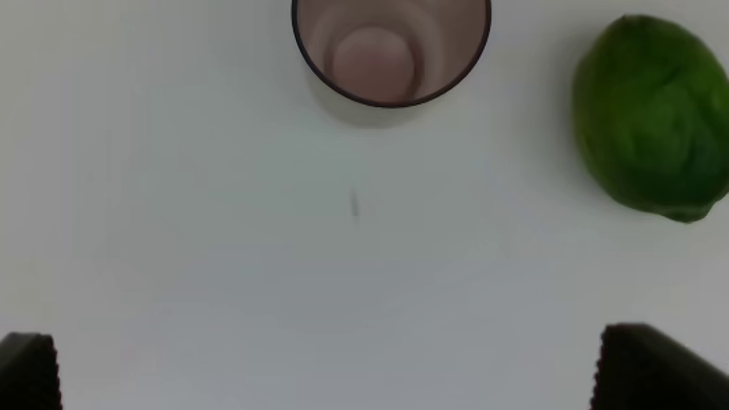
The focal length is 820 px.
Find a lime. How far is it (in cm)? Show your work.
Position in the image: (650, 116)
Endpoints: (649, 16), (649, 212)
Apparent size = 212 − 16 = 196 px
Physical size ≈ 7.7 cm
Depth = focal length × physical size ÷ apparent size = 820 × 7.7 ÷ 196 = 32.2 cm
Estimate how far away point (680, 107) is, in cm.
31.1
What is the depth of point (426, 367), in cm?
36.2
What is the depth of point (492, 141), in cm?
37.3
